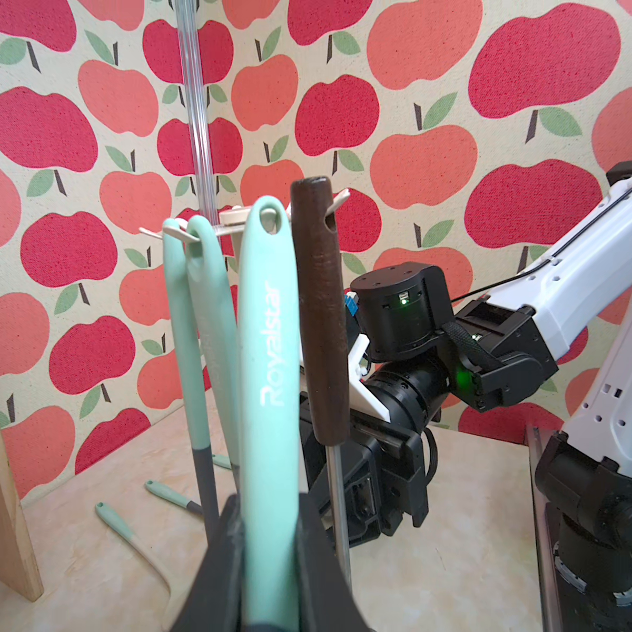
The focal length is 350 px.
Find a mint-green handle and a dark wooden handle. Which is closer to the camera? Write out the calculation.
Mint-green handle: pixel (266, 297), depth ≈ 8.7 cm
Dark wooden handle: pixel (329, 321), depth ≈ 15.9 cm
Depths: 8.7 < 15.9
Closer: mint-green handle
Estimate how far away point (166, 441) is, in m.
0.74
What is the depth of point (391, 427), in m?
0.23
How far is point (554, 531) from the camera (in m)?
0.45
